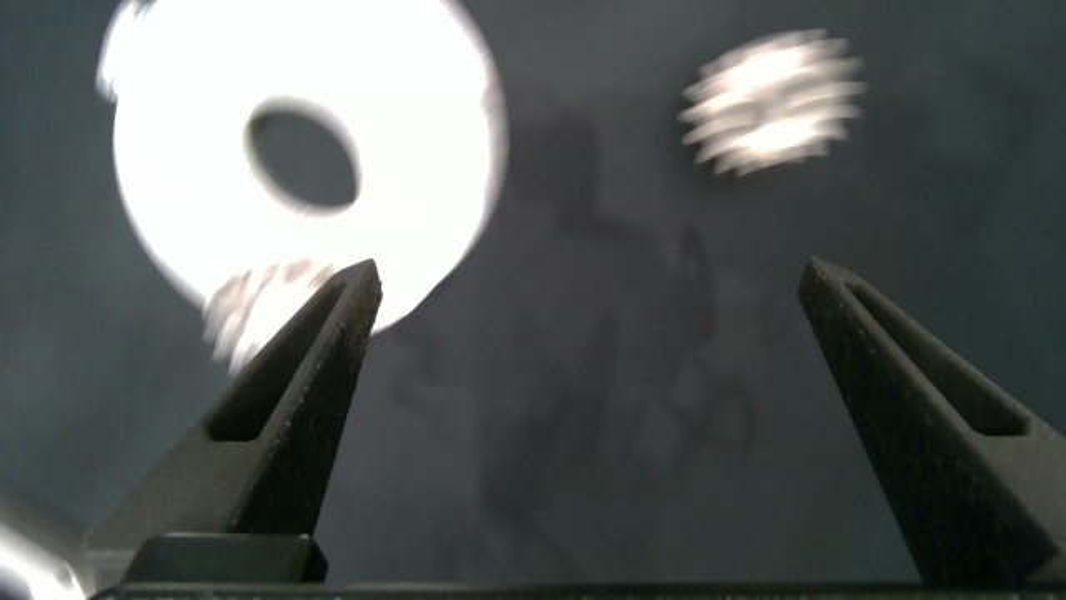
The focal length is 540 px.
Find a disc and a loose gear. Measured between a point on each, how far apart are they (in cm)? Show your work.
Disc: at (417, 100), depth ≈ 19.4 cm
Loose gear: at (775, 100), depth ≈ 19.6 cm
Gap in the image plane ≈ 13.0 cm
Depth gap = 19.6 - 19.4 = 0.2 cm
Total distance = sqrt(gap in the image plane^2 + depth gap^2) = sqrt(13.0^2 + 0.2^2) = 13.0 cm
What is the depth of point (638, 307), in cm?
22.6
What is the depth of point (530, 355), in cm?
23.3
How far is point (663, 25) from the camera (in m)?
0.196
